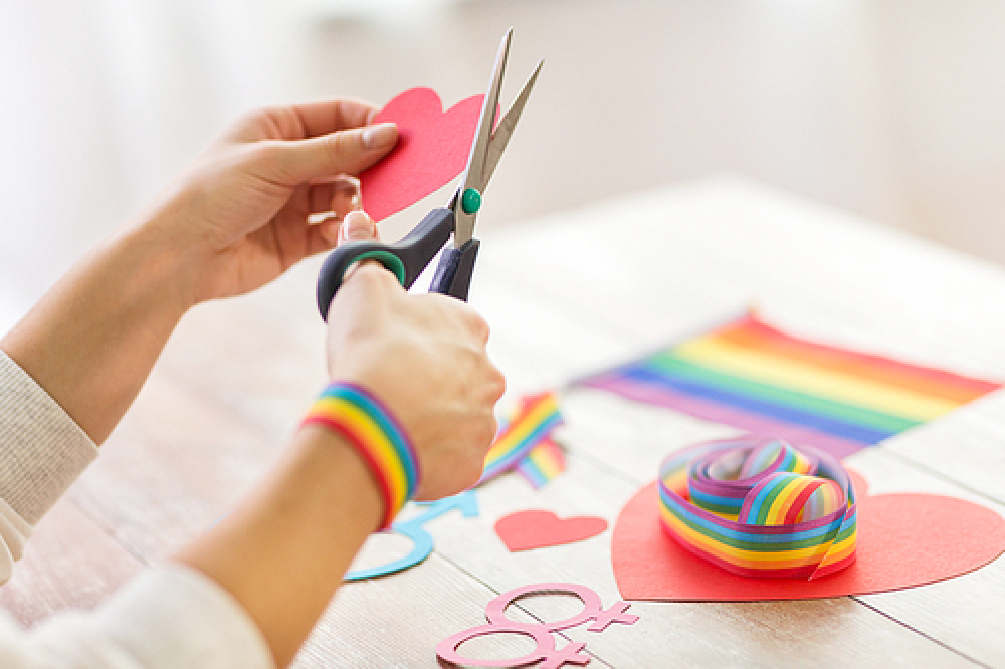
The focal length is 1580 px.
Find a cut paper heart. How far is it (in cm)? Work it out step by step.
Position in the image: (419, 149)
Opposite edges: (370, 215), (477, 95)
Span in the image = √((477 - 370)² + (215 - 95)²) = 161 px
Actual span ≈ 9.5 cm
Distance from the camera = focal length · actual span / span in the image = 1580 · 9.5 / 161 = 93.2 cm
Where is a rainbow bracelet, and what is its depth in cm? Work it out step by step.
Position in the image: (370, 440)
Opposite edges: (330, 384), (411, 497)
Span in the image = √((411 - 330)² + (497 - 384)²) = 139 px
Actual span ≈ 6.3 cm
Distance from the camera = focal length · actual span / span in the image = 1580 · 6.3 / 139 = 71.6 cm
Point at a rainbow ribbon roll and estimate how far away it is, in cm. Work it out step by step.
Position in the image: (760, 507)
Opposite edges: (660, 485), (855, 529)
Span in the image = √((855 - 660)² + (529 - 485)²) = 200 px
Actual span ≈ 11.0 cm
Distance from the camera = focal length · actual span / span in the image = 1580 · 11.0 / 200 = 86.9 cm
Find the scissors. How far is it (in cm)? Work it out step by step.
Position in the image: (441, 217)
Opposite edges: (326, 318), (543, 63)
Span in the image = √((543 - 326)² + (318 - 63)²) = 335 px
Actual span ≈ 18.4 cm
Distance from the camera = focal length · actual span / span in the image = 1580 · 18.4 / 335 = 86.8 cm
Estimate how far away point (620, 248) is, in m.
1.42
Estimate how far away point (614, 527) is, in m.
0.94
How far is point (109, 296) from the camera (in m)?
0.97
